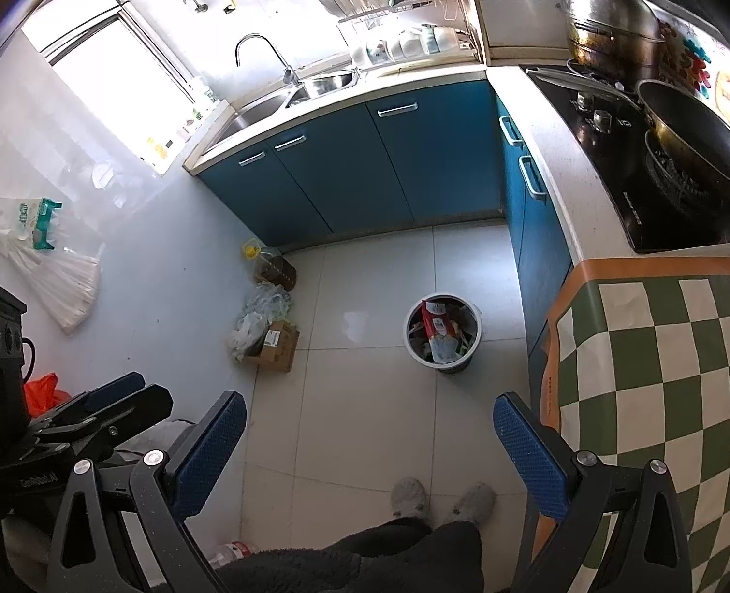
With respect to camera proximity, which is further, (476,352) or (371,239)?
(371,239)

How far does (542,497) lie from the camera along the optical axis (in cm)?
6.7

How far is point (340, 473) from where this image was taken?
3.317 ft

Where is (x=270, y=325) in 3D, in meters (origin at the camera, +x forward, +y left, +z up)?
(1.256, 0.411, -0.124)

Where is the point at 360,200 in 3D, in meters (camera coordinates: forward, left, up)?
(1.247, 0.019, 0.412)

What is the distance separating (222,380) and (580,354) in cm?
124.8

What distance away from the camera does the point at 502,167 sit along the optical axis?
38.12 inches

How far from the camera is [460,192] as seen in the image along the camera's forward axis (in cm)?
114.7

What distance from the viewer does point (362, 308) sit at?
1308 mm

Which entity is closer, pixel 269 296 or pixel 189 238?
pixel 189 238

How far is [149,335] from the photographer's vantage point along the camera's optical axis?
2.774 feet

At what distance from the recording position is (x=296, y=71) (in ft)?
3.494

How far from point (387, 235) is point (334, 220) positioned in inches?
10.53

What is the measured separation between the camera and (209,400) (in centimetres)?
104.6

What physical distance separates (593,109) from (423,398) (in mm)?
1050

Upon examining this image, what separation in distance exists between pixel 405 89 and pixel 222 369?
49.47 inches

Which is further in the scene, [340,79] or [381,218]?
[381,218]

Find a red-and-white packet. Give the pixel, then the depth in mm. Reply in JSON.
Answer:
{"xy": [439, 326], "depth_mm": 922}
